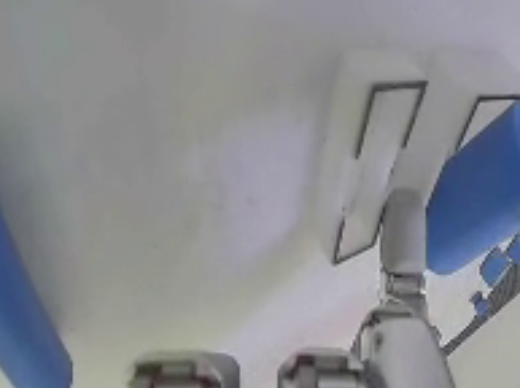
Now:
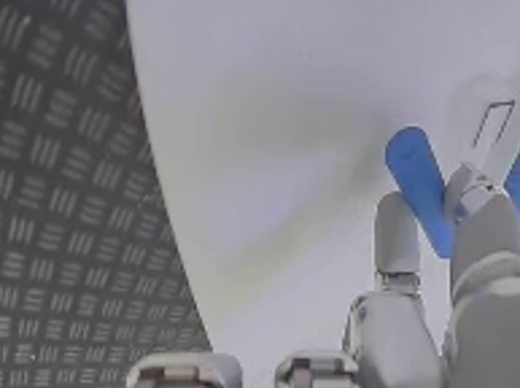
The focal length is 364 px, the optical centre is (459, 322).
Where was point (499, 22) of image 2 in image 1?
out of view
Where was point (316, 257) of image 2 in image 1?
[142, 323]
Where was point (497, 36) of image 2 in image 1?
out of view
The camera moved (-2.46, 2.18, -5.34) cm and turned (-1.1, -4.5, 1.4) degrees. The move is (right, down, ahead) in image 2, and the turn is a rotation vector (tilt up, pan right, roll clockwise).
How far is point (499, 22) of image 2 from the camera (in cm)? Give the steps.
Same point in image 1: out of view, so can't triangulate
Estimated depth ≈ 11.9 cm
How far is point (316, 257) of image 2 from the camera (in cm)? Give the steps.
Same point in image 1: (142, 323)
Lens distortion: too large to triangulate
Estimated depth ≈ 14.0 cm
